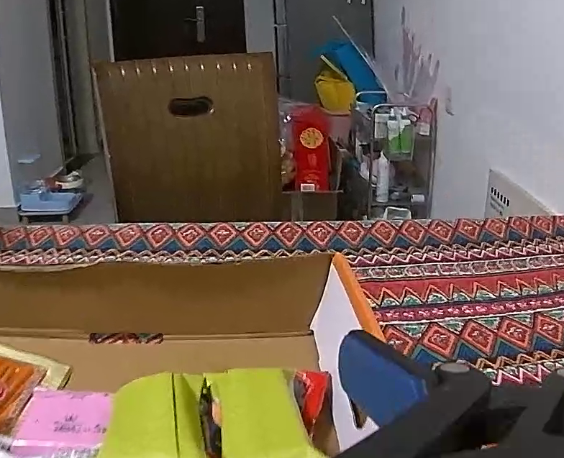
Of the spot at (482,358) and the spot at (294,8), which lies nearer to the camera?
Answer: The spot at (482,358), I think.
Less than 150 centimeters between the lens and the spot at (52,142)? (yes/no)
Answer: no
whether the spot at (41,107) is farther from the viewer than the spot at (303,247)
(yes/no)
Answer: yes
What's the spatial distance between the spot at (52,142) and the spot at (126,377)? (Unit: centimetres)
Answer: approx 313.5 centimeters
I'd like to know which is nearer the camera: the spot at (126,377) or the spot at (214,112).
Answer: Closer: the spot at (126,377)
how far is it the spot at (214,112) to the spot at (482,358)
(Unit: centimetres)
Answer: Roughly 84.5 centimeters.
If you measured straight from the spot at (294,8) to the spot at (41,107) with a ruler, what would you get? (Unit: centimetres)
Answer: Close to 159.5 centimeters.
